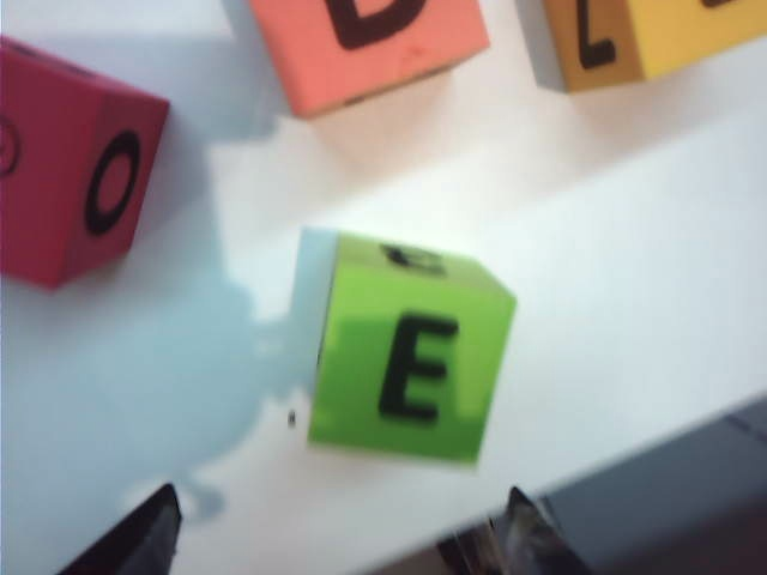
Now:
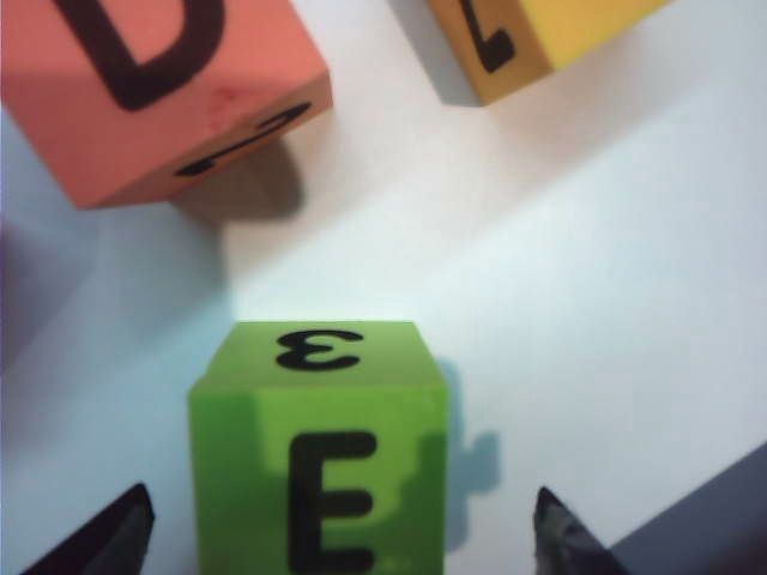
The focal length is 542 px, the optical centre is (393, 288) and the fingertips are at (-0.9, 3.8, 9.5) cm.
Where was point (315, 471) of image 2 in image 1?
[411, 339]
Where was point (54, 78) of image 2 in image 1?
[298, 14]
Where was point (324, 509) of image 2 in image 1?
[411, 369]
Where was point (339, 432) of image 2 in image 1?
[434, 315]
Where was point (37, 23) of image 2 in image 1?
out of view
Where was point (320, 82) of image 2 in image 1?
[475, 53]
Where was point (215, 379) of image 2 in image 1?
[350, 258]
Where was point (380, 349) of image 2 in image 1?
[459, 267]
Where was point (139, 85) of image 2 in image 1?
[356, 32]
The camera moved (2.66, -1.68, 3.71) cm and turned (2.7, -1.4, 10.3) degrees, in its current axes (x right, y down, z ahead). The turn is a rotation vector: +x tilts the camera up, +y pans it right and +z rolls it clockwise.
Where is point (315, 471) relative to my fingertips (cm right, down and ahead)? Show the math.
In image 1: (411, 339)
Lens distortion: small
With the camera's turn undone = (411, 339) rotated by (-2.7, 1.4, -10.3) degrees = (436, 360)
Parallax in x = 436 - 315 = 121 px
Pixels from centre = 436 - 393 = 43 px
Depth = (focal length * move right - pixels from centre * move ahead) / parallax = (542 * 2.66 - 43 * 3.71) / 121 = (1441.72 - 159.53) / 121 = 1282.19 / 121 = 10.6 cm
Right of the camera = (x - centre x) * depth / focal length = (315 - 393) * 10.6 / 542 = -1.5 cm
Down from the camera = (y - centre y) * depth / focal length = (471 - 288) * 10.6 / 542 = 3.6 cm
Offset = (right, down, depth) - fingertips = (-1.5, 3.6, 10.6) - (-0.9, 3.8, 9.5) = (-0.6, -0.2, 1.1) cm
Would the fingertips close on that exact spot? maybe
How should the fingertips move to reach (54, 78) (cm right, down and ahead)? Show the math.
In image 1: (298, 14)
Lens distortion: small
With the camera's turn undone = (298, 14) rotated by (-2.7, 1.4, -10.3) degrees = (270, 66)
Parallax in x = 270 - 54 = 216 px
Pixels from centre = 270 - 393 = -123 px
Depth = (focal length * move right - pixels from centre * move ahead) / parallax = (542 * 2.66 - (-123) * 3.71) / 216 = (1441.72 - (-456.33)) / 216 = 1898.05 / 216 = 8.8 cm
Right of the camera = (x - centre x) * depth / focal length = (54 - 393) * 8.8 / 542 = -5.5 cm
Down from the camera = (y - centre y) * depth / focal length = (78 - 288) * 8.8 / 542 = -3.4 cm
Offset = (right, down, depth) - fingertips = (-5.5, -3.4, 8.8) - (-0.9, 3.8, 9.5) = (-4.6, -7.2, -0.7) cm
Would the fingertips close on that exact spot? no
